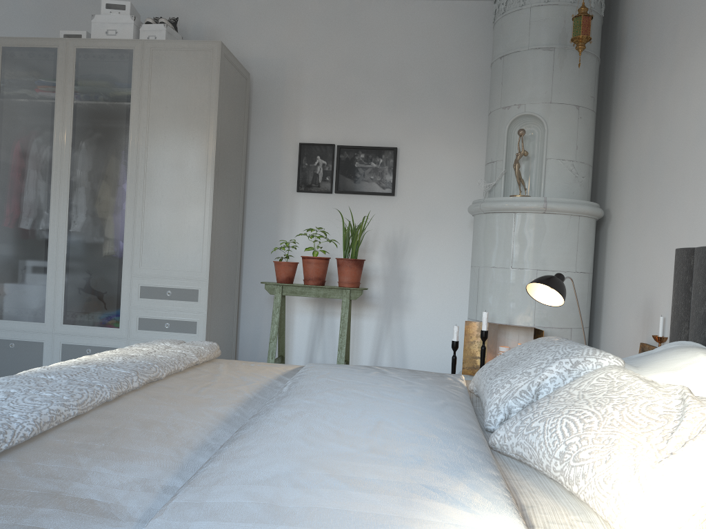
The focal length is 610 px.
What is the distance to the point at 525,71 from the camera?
3.44 m

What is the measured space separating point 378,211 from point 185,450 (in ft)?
10.5

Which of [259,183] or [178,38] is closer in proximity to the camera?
[178,38]

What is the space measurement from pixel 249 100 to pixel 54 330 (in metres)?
2.00

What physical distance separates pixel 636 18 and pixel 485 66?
3.44ft

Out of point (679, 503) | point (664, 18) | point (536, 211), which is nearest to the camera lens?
point (679, 503)

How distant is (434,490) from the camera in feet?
3.15

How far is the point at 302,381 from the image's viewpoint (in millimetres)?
1654

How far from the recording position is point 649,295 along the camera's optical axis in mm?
2889

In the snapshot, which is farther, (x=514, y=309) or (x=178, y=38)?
(x=178, y=38)

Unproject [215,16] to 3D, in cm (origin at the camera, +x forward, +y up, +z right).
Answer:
(433, 184, -97)

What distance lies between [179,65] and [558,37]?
2172mm

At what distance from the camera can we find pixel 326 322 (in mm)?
4277

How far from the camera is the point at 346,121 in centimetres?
424

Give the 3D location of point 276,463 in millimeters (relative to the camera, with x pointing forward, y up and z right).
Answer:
(1021, -315, -127)

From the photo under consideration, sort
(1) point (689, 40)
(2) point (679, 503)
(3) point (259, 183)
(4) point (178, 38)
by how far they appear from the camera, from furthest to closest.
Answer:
(3) point (259, 183) → (4) point (178, 38) → (1) point (689, 40) → (2) point (679, 503)

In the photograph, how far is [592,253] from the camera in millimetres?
3506

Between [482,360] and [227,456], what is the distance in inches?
92.2

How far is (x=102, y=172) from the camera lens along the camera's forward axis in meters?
6.20

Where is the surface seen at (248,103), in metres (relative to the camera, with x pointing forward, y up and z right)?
(4.18, 1.18, -0.71)

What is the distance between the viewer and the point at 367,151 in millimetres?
4210

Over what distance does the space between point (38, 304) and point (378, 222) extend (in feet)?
12.8

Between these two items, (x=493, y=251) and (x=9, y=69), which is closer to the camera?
(x=493, y=251)
